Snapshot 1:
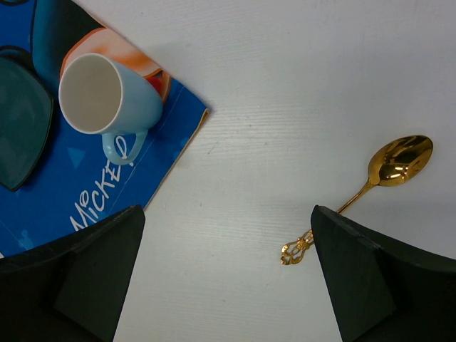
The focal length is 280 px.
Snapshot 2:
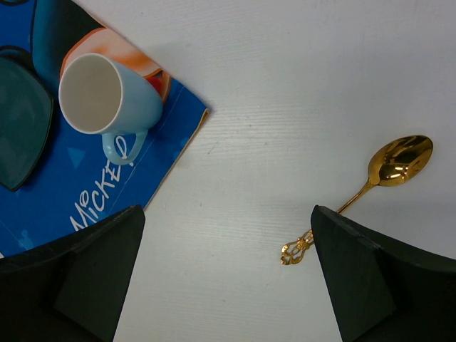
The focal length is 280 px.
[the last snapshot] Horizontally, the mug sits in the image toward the left.
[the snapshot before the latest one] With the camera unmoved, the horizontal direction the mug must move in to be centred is right.
